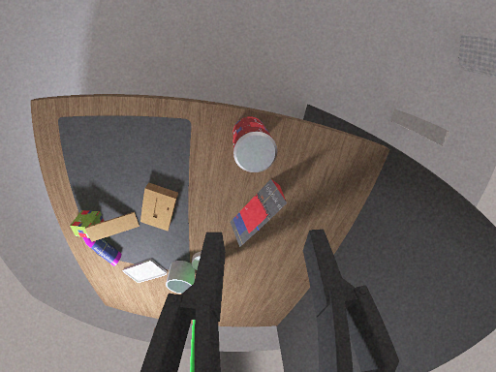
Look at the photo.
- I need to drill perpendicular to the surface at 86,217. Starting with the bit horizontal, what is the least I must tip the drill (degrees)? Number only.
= 0
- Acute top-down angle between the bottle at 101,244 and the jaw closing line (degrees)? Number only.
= 56
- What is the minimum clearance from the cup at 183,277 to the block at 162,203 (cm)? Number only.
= 15.4
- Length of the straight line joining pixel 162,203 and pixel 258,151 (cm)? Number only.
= 27.6
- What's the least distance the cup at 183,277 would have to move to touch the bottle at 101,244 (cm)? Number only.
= 16.7
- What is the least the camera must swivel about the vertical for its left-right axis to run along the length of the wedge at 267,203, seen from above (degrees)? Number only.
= 51
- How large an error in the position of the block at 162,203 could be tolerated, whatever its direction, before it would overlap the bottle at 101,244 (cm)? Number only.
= 19.7
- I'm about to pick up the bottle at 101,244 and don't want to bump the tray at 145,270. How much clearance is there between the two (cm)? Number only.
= 6.1
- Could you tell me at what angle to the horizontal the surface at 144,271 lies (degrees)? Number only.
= 0
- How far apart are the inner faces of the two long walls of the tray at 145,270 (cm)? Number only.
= 7.9
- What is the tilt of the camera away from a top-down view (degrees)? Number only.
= 31
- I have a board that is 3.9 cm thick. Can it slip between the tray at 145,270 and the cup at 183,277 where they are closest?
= No
